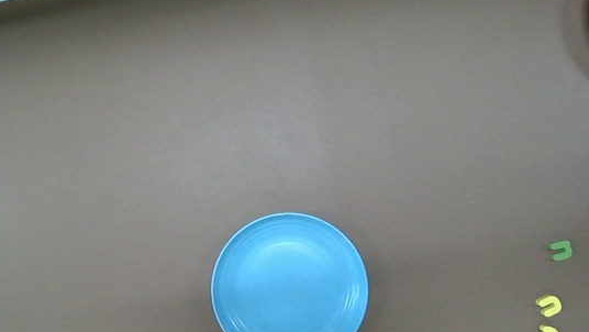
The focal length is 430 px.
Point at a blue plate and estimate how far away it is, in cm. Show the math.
Position in the image: (289, 290)
Edge pixels: (212, 290), (367, 290)
Size in pixels = 367 - 212 = 155 px
True size ≈ 19.6 cm
Distance from the camera = focal length * true size / size in pixels = 430 * 19.6 / 155 = 54.4 cm
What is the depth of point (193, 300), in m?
0.569
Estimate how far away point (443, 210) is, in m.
0.548
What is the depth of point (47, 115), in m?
0.578
